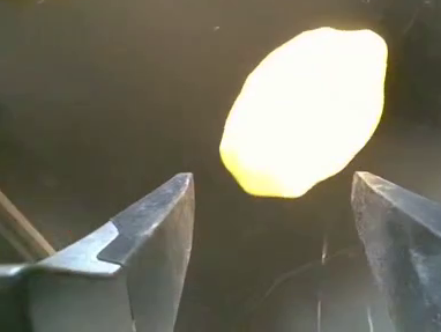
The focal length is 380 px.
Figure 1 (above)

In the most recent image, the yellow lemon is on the right.
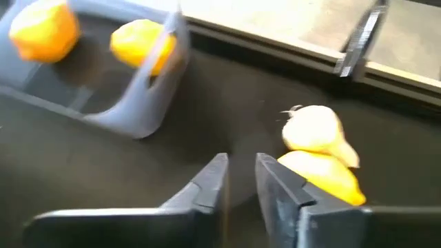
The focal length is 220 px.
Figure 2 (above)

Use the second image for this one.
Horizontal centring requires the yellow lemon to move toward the right.
